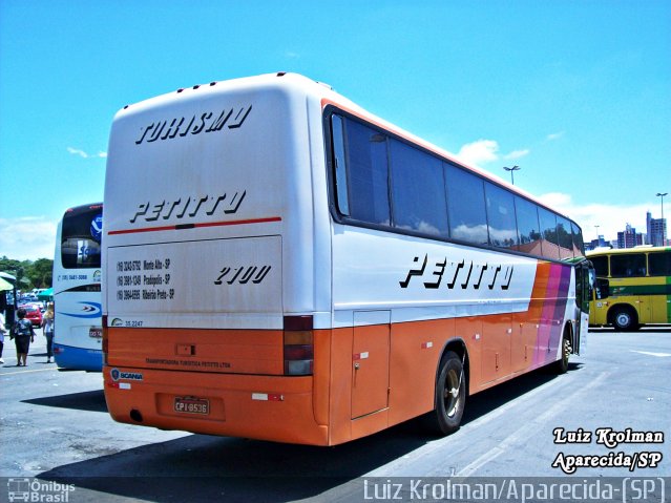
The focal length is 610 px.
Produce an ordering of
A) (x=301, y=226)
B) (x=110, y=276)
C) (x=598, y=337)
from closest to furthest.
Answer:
(x=301, y=226)
(x=110, y=276)
(x=598, y=337)

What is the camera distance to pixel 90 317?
10.8 meters

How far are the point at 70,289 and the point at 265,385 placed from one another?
7112 mm

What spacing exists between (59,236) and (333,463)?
741 cm

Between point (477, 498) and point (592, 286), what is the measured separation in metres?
13.3

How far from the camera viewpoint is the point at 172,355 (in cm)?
609

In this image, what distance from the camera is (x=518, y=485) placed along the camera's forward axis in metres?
5.84

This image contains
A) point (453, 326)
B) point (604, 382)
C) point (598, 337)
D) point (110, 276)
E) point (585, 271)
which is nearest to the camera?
point (110, 276)

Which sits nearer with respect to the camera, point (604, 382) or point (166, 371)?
point (166, 371)

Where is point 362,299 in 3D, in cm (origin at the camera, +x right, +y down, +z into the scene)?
(27, 47, 602)

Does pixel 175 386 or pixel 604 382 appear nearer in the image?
pixel 175 386

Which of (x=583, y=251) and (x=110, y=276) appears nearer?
(x=110, y=276)

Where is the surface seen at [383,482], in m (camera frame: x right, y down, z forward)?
(0.47, 2.24, 5.94)

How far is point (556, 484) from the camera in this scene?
5.93 meters

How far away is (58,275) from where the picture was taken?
1139 centimetres

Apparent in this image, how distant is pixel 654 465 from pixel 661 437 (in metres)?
1.29

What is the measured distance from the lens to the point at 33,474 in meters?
6.41

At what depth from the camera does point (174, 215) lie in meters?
6.21

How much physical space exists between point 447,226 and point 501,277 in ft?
7.75

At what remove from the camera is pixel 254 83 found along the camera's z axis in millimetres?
5870

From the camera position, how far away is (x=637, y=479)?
19.9 feet

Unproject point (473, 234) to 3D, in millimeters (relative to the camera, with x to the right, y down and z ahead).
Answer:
(2021, -247, 9010)

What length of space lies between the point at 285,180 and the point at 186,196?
1.22 m
